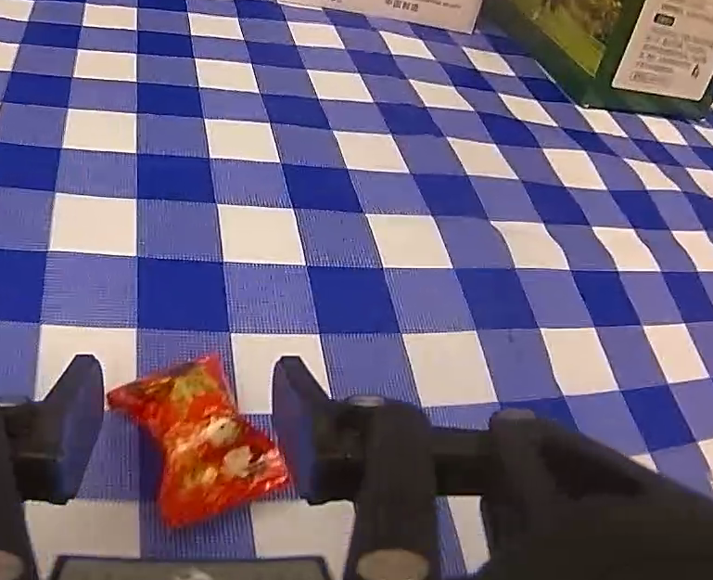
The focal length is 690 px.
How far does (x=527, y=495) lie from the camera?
0.082 m

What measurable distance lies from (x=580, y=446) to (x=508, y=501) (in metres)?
0.016

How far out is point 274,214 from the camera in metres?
0.243

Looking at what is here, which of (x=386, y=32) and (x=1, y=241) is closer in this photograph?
(x=1, y=241)

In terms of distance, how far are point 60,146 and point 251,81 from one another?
0.336 feet

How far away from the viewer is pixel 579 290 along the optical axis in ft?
0.875

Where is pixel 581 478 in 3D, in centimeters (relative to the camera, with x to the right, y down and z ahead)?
(3.2, 2.6, 9.0)

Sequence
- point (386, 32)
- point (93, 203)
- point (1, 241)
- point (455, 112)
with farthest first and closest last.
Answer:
point (386, 32) → point (455, 112) → point (93, 203) → point (1, 241)

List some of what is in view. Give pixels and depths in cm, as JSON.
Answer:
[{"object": "red candy", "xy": [199, 435], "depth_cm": 15.6}, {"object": "checked tablecloth", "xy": [116, 134], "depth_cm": 24.8}]

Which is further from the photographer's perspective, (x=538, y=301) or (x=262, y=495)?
(x=538, y=301)

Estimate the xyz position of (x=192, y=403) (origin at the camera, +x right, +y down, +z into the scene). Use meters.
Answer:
(-0.038, 0.027, 0.161)

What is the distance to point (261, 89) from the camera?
0.986ft

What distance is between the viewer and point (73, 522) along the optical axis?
149 millimetres

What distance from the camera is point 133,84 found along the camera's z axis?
276 millimetres

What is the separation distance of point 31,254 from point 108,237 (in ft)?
0.086

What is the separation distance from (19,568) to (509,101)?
13.80 inches

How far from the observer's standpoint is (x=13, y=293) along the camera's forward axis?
185 millimetres

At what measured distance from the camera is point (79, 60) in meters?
0.277
